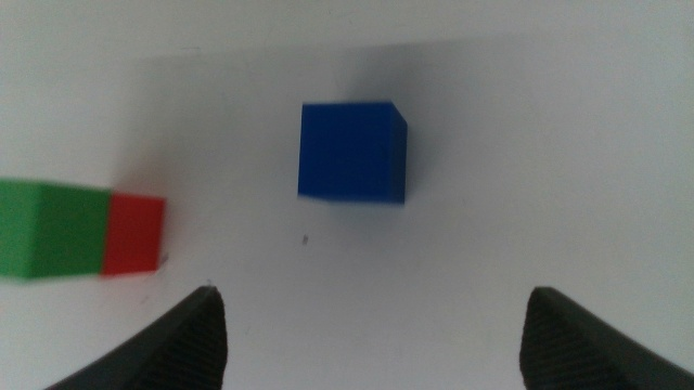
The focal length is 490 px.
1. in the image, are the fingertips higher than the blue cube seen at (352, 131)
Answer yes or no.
no
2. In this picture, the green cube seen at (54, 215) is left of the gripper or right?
left
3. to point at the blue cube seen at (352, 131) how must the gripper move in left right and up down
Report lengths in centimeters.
left: 0.3 centimeters, up: 1.6 centimeters
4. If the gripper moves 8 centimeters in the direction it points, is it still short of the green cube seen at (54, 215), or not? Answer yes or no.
yes
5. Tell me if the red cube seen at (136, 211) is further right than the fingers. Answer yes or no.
no
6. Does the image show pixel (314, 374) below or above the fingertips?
below
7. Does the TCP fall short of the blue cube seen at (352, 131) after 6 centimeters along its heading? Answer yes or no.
yes
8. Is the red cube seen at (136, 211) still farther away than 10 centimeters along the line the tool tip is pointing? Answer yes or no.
yes
